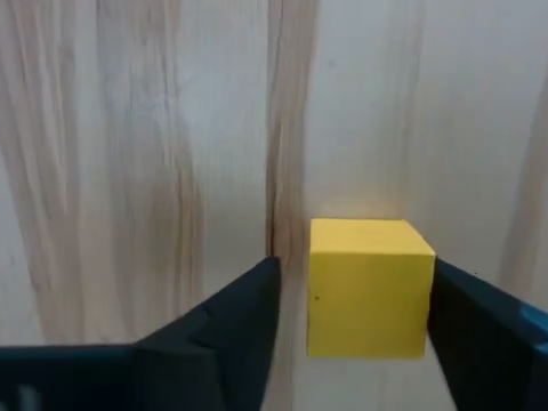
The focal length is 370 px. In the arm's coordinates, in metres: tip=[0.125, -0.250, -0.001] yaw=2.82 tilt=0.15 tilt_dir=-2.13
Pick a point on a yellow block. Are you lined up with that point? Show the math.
Yellow block: pixel (372, 257)
Spot straight below the gripper: (348, 273)
Gap right in the picture ≈ 0.004 m
Gap up in the picture ≈ 0.011 m
Picture right, in the arm's axes = (cos(yaw), sin(yaw)) = (cos(2.82), sin(2.82)) = (-0.949, 0.316)
Picture up, in the arm's axes = (-sin(yaw), cos(yaw)) = (-0.316, -0.949)
Move = gap right × picture right + gap up × picture up = 0.004 × (-0.949, 0.316) + 0.011 × (-0.316, -0.949) = (-0.007, -0.009) m
New position = tip + move = (0.125, -0.250) + (-0.007, -0.009) = (0.118, -0.259) m
Length of the move = √((-0.007)² + (-0.009)²) = 0.011 m
Lined up (within 0.02 m)? 0.011 < 0.02, so yes
